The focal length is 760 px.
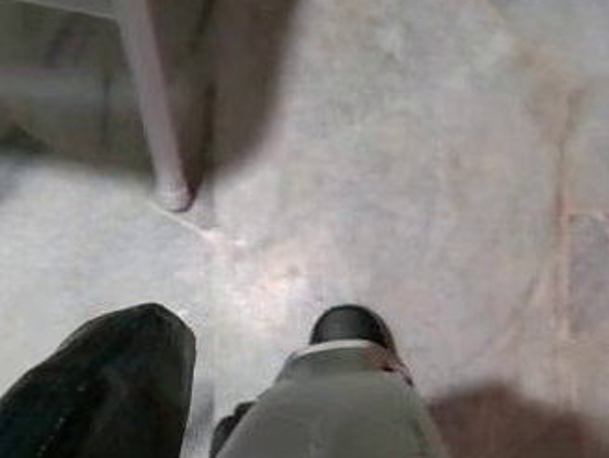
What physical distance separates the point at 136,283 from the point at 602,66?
0.429 m

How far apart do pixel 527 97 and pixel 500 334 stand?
0.199 metres

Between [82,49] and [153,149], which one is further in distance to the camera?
[82,49]

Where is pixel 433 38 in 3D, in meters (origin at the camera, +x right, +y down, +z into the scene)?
(0.109, -0.159, 0.638)

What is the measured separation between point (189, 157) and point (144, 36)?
16.3 centimetres

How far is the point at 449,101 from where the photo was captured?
0.630m

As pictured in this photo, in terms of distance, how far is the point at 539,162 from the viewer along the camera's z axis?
61.6cm

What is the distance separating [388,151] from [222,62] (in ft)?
0.518

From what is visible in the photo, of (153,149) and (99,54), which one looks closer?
(153,149)

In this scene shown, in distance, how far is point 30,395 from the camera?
73mm

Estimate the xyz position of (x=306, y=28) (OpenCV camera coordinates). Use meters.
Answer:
(0.004, -0.167, 0.650)

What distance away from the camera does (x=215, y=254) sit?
0.636 metres

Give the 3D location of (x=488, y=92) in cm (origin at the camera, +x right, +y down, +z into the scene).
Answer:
(15.5, -11.4, 62.7)

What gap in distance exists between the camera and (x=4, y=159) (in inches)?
26.20

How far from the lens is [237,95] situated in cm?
65.0

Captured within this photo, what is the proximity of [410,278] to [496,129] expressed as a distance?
0.143 m

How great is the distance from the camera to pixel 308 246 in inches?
24.75

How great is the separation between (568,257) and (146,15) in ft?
1.207

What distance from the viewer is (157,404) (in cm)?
8.7

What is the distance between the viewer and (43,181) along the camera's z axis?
65.9cm
